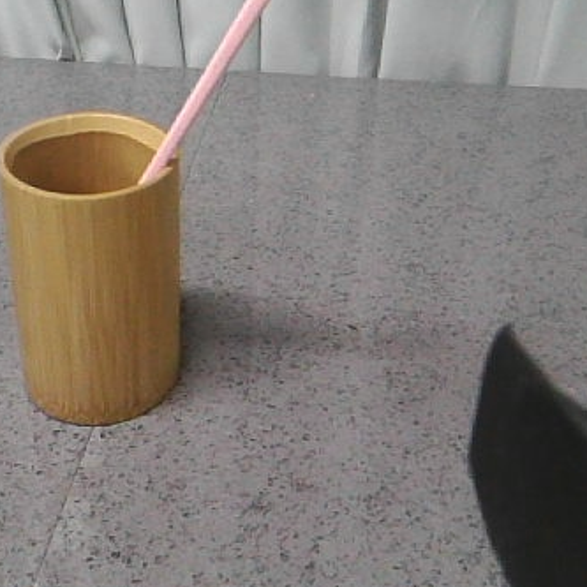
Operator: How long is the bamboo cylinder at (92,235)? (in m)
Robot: 0.150 m.
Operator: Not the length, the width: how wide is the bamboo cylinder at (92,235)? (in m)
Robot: 0.076 m.
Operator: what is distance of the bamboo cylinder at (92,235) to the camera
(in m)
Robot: 0.365 m.
